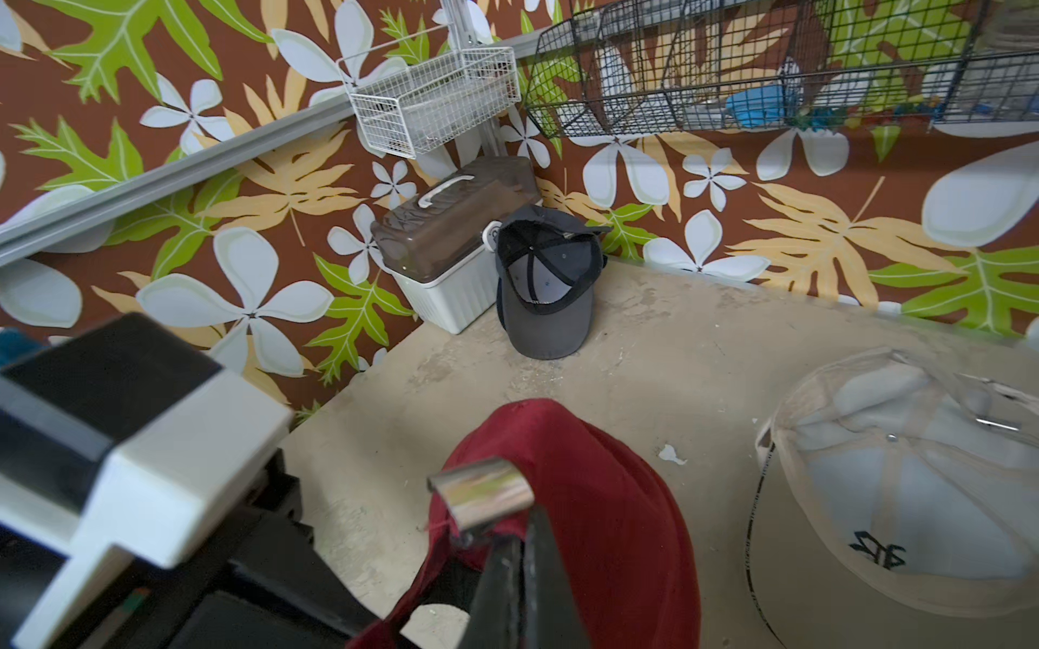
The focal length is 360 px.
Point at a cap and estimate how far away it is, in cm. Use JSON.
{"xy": [550, 251], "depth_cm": 70.8}
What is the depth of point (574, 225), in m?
0.64
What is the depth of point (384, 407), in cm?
64.9
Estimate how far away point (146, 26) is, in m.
0.46
